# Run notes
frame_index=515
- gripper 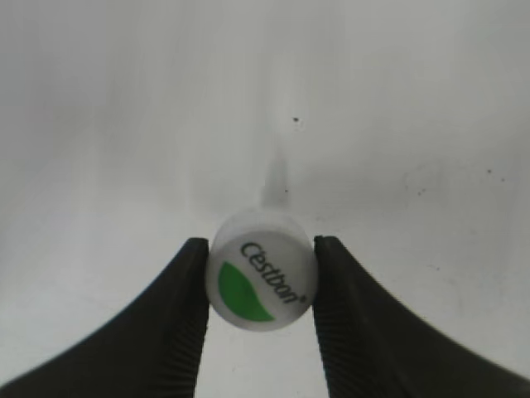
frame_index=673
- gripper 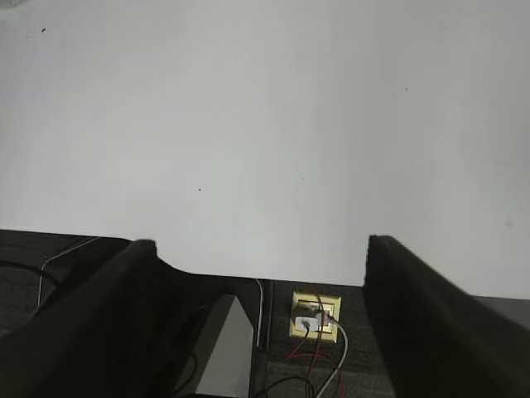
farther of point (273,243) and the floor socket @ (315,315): floor socket @ (315,315)
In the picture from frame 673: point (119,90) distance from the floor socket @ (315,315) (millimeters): 786
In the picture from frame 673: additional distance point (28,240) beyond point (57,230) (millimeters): 688
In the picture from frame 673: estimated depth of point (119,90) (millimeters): 320
